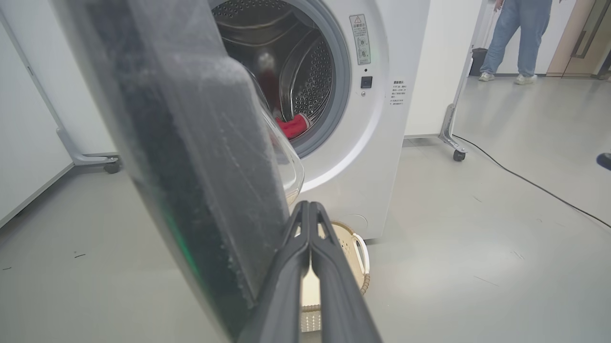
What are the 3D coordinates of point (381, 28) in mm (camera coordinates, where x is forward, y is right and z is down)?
(392, 131, -266)

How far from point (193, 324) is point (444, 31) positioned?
4.410 feet

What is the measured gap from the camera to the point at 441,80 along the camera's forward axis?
3.537ft

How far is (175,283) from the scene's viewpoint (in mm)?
542

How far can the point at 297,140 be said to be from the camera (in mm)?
511

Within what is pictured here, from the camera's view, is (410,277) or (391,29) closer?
(391,29)

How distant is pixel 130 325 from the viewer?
0.45 meters

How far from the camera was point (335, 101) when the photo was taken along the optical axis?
461 mm

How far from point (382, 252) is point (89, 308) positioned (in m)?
0.76

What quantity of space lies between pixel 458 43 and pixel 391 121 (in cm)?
85.8

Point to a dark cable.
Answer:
(525,179)

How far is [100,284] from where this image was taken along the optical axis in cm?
49.6

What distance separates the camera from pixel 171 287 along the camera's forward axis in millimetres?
530

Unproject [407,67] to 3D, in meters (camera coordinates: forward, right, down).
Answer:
(0.421, 0.188, -0.212)

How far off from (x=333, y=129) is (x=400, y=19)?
8.71 inches

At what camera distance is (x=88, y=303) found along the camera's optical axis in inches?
18.15

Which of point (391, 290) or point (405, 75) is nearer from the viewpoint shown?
point (405, 75)
